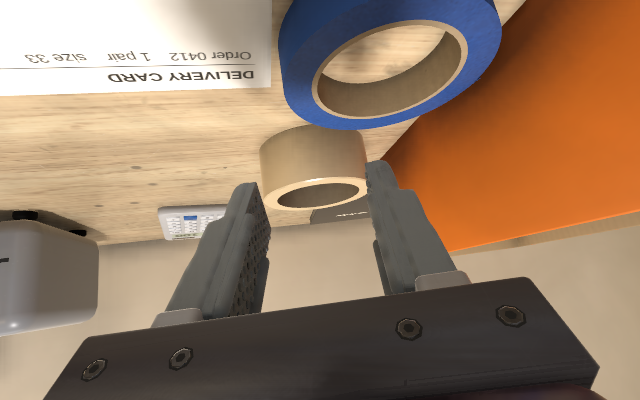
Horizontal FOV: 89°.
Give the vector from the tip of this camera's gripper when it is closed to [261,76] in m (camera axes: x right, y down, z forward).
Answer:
(-0.033, -0.073, 0.041)

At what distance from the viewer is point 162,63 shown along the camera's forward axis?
0.566 ft

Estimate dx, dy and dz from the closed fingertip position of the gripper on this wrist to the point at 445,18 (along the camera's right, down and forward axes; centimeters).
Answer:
(5.6, -7.6, -1.6)

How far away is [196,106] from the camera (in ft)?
0.710

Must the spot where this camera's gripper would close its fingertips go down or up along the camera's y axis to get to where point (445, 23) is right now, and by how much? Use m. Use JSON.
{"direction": "up", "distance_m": 0.075}

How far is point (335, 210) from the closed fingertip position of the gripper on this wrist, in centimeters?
38.4

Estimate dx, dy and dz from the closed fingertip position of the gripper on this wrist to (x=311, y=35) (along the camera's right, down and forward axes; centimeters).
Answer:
(-0.1, -6.8, -1.8)

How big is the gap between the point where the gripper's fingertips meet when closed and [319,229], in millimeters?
532

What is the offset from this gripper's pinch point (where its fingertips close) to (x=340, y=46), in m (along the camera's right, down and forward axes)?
(0.011, -0.068, -0.009)

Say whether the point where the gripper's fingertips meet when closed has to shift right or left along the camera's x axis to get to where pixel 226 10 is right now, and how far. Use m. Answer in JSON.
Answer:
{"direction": "left", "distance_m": 0.040}

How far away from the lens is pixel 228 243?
0.110 metres

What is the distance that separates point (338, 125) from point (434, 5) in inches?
3.86

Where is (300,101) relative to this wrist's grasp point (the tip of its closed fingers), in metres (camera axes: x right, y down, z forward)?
(-0.009, -0.055, 0.030)

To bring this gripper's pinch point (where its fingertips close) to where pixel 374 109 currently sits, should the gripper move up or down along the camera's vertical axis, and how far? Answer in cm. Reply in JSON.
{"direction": "up", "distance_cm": 5.8}

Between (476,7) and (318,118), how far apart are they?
0.330 ft

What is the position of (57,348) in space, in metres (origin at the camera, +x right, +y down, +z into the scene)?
(-0.439, 0.248, 0.541)

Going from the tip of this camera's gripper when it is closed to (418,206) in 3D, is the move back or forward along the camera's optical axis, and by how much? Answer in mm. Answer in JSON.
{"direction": "back", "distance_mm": 46}

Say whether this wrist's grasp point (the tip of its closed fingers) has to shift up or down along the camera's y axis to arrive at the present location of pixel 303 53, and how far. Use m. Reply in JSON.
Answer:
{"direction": "up", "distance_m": 0.065}

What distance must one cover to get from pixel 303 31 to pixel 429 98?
9.7 cm

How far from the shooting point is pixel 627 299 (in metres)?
0.778
